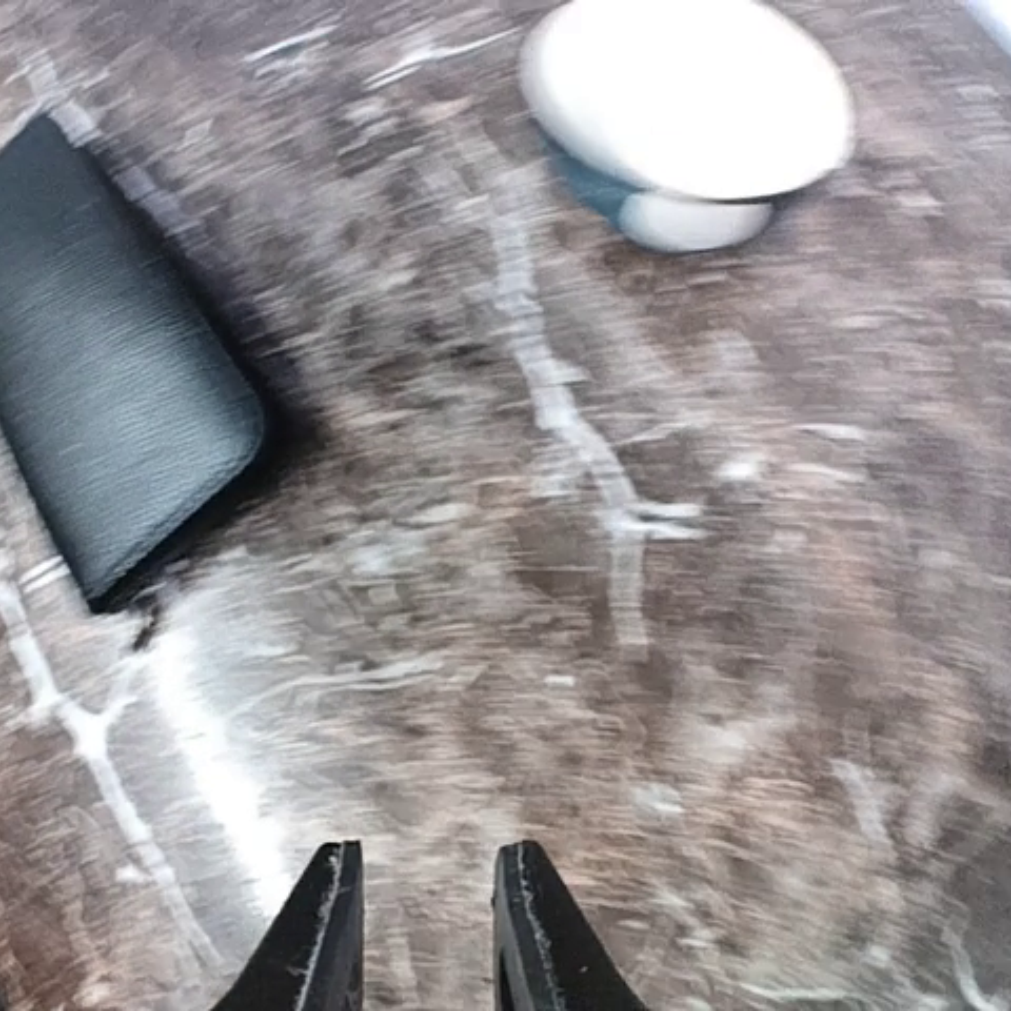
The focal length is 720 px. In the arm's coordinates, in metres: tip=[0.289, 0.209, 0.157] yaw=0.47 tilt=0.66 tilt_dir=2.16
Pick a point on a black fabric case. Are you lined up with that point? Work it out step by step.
Black fabric case: at (131, 420)
Where the gripper would land if lowered straight down: (471, 749)
Offset right in the image: about -0.117 m
Offset up in the image: about 0.112 m
Image right, in the arm's axes = (cos(yaw), sin(yaw)) = (cos(0.47), sin(0.47)) = (0.892, 0.453)
Image up, in the arm's axes = (-sin(yaw), cos(yaw)) = (-0.453, 0.892)
Move = offset right * image right + offset up * image up = -0.117 * (0.892, 0.453) + 0.112 * (-0.453, 0.892) = (-0.155, 0.047) m
Target = tip + move = (0.289, 0.209) + (-0.155, 0.047) = (0.134, 0.256) m
Length of the move = sqrt((-0.155)^2 + 0.047^2) = 0.162 m
Lined up (within 0.02 m)? 0.162 >= 0.02, so no
